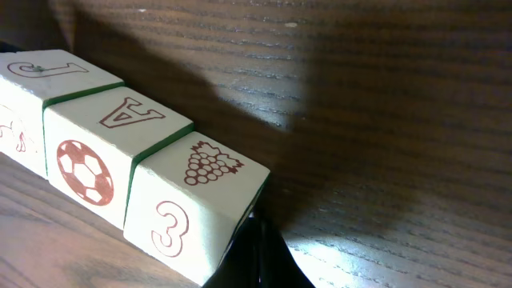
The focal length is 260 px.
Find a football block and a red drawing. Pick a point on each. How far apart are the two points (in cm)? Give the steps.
Football block: pixel (109, 127), depth: about 7.3 cm
Red drawing: pixel (86, 174), depth: about 7.5 cm
Offset across the image: about 1.6 cm
Depth offset = 7.5 - 7.3 = 0.2 cm
Straight-line distance = sqrt(offset across the image^2 + depth offset^2) = sqrt(1.6^2 + 0.2^2) = 1.6 cm
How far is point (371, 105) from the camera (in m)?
0.070
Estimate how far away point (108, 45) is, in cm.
9.4
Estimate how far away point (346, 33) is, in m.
0.067
